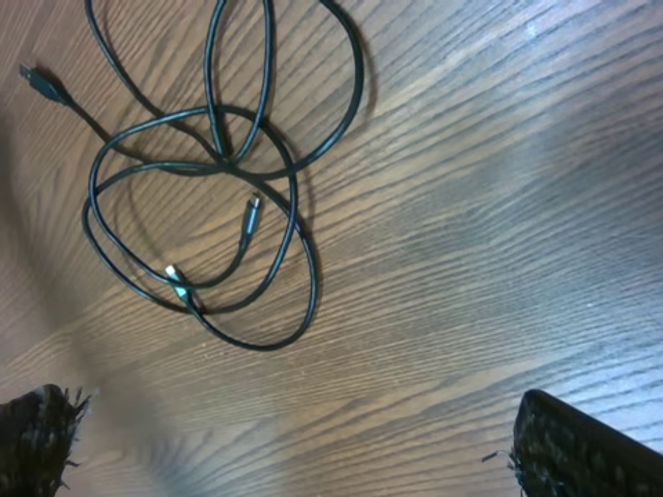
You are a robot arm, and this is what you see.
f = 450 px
Measured sideways from the fingers, the position of the plug near (44, 82) is 8.2 inches left.
The approach-axis offset between the TCP and the plug near (44, 82) is 12.1 inches.
